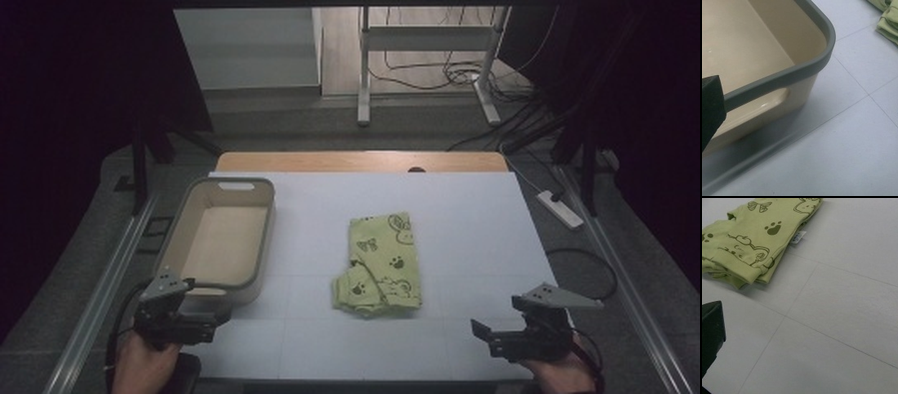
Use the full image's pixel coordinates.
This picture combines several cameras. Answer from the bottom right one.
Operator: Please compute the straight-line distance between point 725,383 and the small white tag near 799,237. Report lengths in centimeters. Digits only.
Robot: 21.3
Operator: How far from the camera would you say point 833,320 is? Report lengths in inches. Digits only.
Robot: 8.0
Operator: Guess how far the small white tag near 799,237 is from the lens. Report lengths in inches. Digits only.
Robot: 10.5
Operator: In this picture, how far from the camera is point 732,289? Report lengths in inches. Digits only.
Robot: 9.7
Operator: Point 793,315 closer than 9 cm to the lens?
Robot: no
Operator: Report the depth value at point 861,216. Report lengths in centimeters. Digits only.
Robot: 29.4
